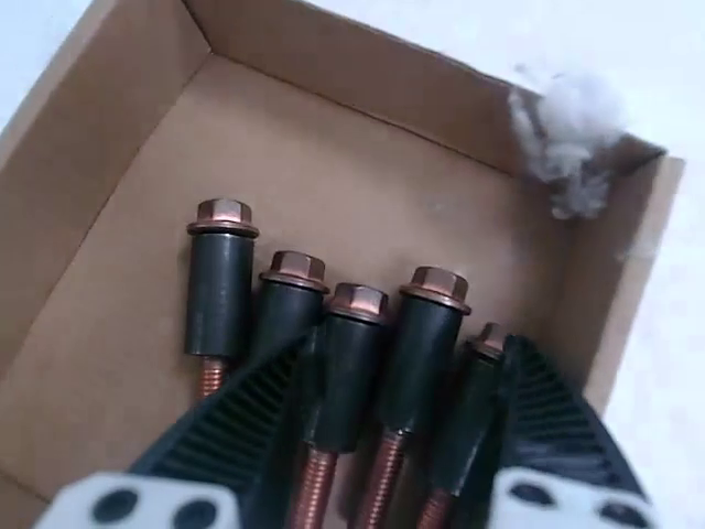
Given the surface at (599, 462) and the cardboard box near (120, 100), return the one farther from the camera.
The cardboard box near (120, 100).
For this image, determine the depth of the surface at (208, 125). No need to be exact.
18 cm.
What depth does the camera see the surface at (651, 366) at? No need to be exact.
15 cm.
What's the range from the camera to the surface at (258, 101)? No need to be exact.
18 cm.
Depth to the surface at (576, 20), please. No need to be exact.
18 cm.
Depth to the surface at (458, 41), please. No need to be exact.
18 cm.
What's the z-distance of the surface at (87, 472) from the camera? No need to be exact.
16 cm.
